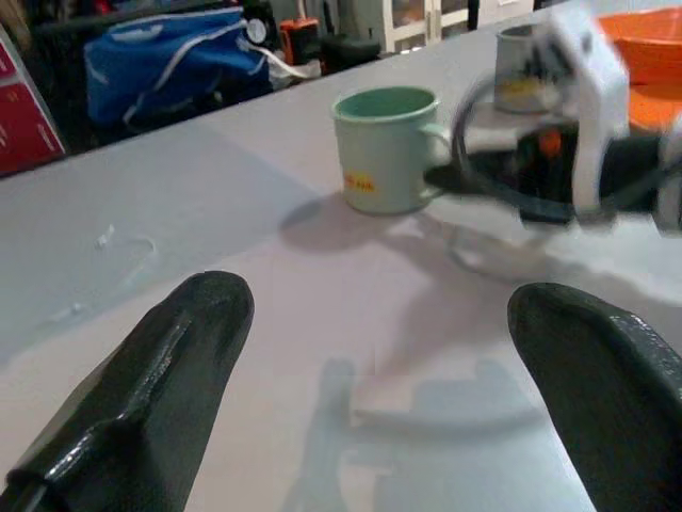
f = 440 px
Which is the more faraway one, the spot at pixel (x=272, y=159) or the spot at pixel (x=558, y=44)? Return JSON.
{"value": "spot at pixel (x=272, y=159)"}
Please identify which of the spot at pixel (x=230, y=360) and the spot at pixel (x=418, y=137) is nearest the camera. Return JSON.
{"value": "spot at pixel (x=230, y=360)"}
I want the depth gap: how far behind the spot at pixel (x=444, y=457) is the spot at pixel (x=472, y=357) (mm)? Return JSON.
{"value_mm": 38}
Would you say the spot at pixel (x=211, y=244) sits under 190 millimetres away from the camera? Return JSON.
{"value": false}
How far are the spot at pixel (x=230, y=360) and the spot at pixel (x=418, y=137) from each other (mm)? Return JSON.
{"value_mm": 249}
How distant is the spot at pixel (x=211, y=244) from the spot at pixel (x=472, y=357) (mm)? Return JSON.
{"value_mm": 217}
